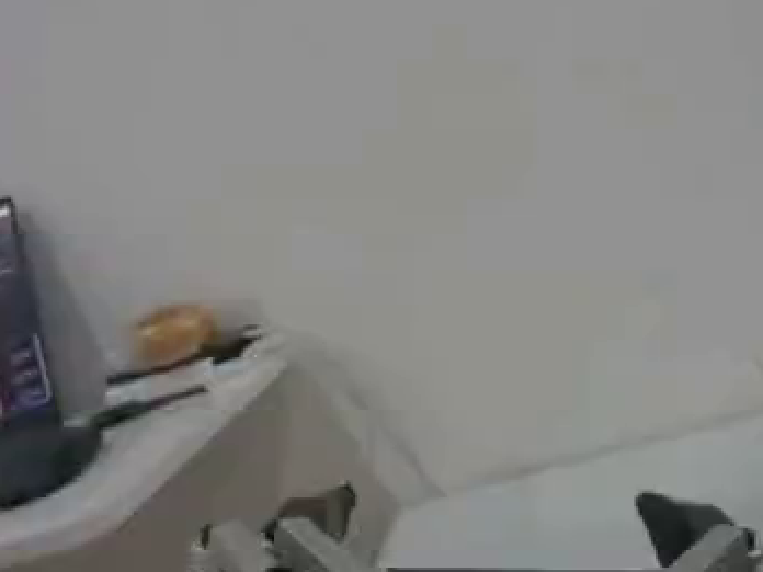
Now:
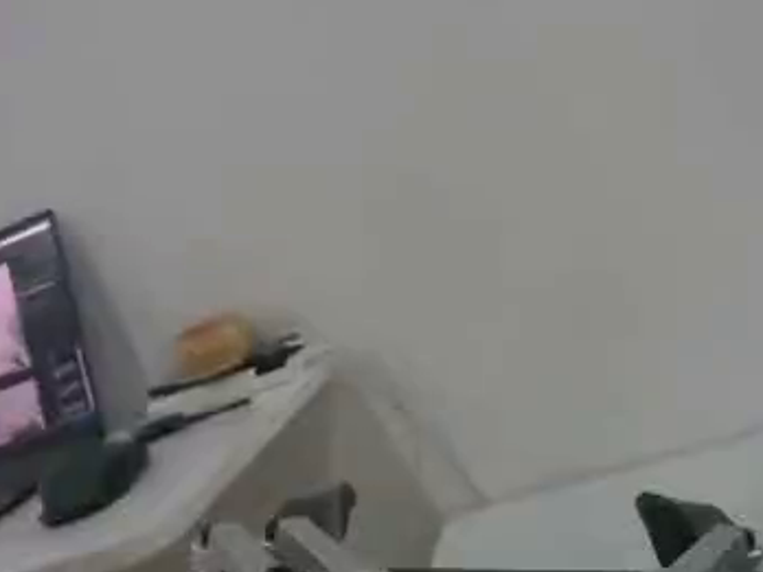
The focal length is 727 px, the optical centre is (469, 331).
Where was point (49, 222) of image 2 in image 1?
[8, 208]
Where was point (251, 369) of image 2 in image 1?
[208, 358]
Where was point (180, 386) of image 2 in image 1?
[138, 374]
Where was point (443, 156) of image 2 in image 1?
[401, 153]
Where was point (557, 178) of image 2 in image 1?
[511, 177]
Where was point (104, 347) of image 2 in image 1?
[63, 334]
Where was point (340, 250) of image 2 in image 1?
[299, 243]
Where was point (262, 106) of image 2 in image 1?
[223, 99]
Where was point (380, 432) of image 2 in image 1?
[336, 422]
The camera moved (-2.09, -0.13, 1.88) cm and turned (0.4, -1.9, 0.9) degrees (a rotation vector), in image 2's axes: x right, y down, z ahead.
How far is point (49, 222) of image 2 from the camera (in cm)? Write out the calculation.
In image 1: (8, 208)
Lens distortion: small
Without the rotation = (8, 208) rotated by (-0.4, 1.9, -0.9) degrees = (40, 223)
Disparity in x = 40 - 49 = -9 px, too small to triangulate
Estimated depth ≈ 75.2 cm
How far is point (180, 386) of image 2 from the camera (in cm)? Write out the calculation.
In image 1: (138, 374)
Lens distortion: small
Without the rotation = (138, 374) rotated by (-0.4, 1.9, -0.9) degrees = (167, 383)
Disparity in x = 167 - 180 = -13 px
Pixels from centre = 167 - 469 = -302 px
Depth = (focal length * move right - pixels from centre * move ahead) / disparity = (727 * (-2.09) - (-302) * 1.88) / (-13) = (-1519.43 - (-567.76)) / (-13) = -951.67 / (-13) = 73.2 cm
